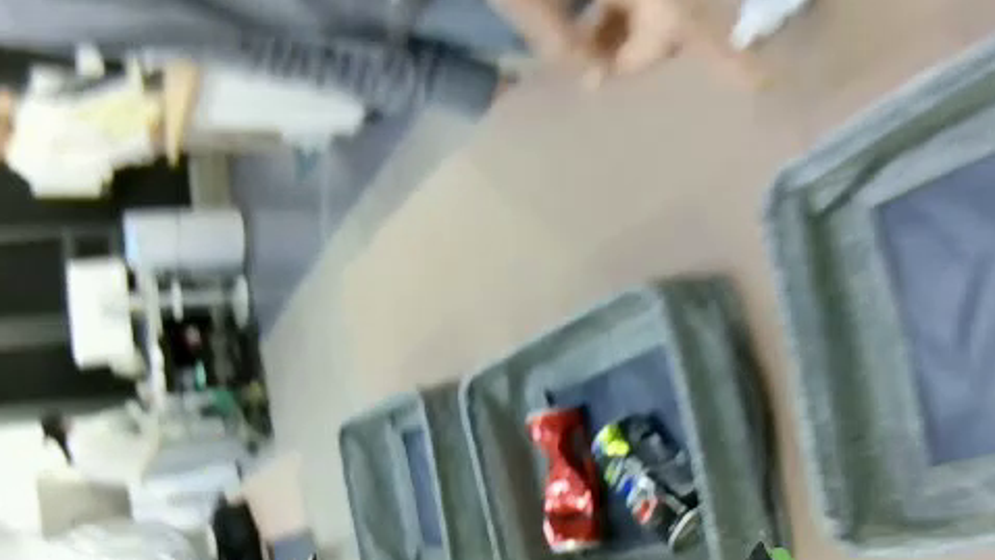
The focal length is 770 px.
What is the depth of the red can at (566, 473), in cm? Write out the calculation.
Actual size ~ 12.6 cm
Edges: (556, 408), (578, 550)
Apparent size = sqrt((578 - 556)**2 + (550 - 408)**2) = 144 px
Distance = focal length * actual size / apparent size = 770 * 12.6 / 144 = 67.4 cm
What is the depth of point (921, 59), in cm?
36.6
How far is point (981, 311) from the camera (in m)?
0.353
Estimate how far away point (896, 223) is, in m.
0.395
